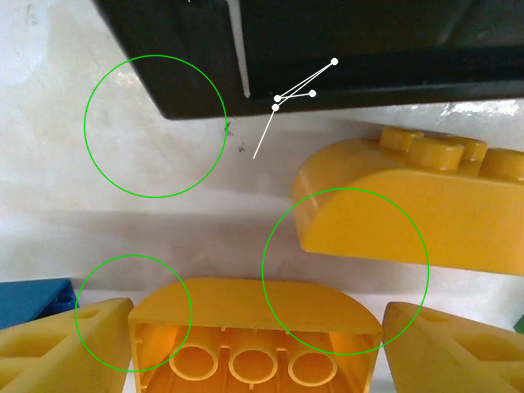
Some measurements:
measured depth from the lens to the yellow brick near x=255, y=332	8.6 centimeters.
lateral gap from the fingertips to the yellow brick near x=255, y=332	Left 0.1 centimeters.
